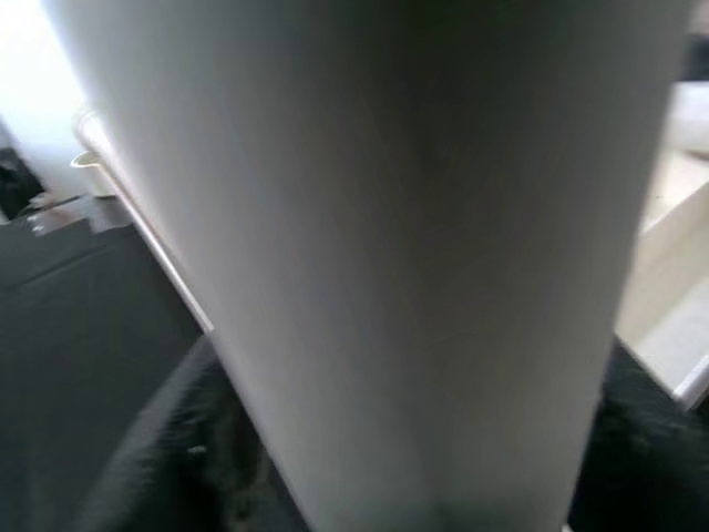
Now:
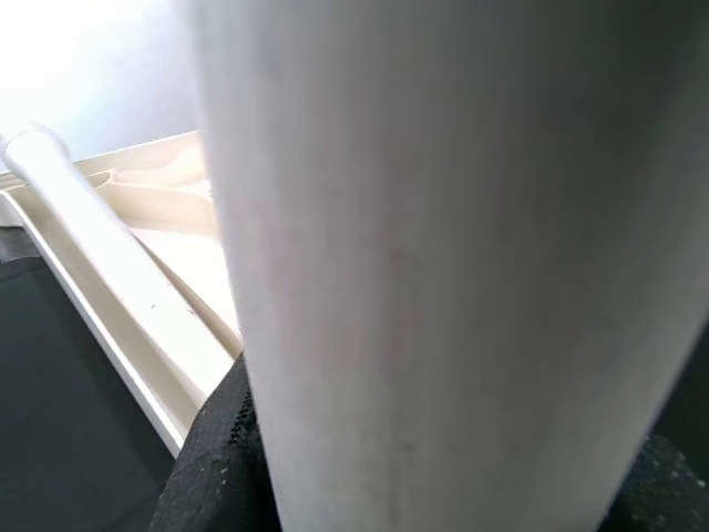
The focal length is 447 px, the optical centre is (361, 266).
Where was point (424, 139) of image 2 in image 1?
out of view
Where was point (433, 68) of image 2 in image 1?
out of view
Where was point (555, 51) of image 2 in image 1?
out of view
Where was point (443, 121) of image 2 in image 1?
out of view
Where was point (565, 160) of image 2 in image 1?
out of view
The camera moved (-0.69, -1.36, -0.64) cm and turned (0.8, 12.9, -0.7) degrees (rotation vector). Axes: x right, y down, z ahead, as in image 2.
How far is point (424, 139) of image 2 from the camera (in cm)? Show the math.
In image 1: out of view, so can't triangulate
Depth: about 4.1 cm
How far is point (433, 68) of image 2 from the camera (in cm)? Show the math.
In image 1: out of view, so can't triangulate
Depth: about 3.9 cm
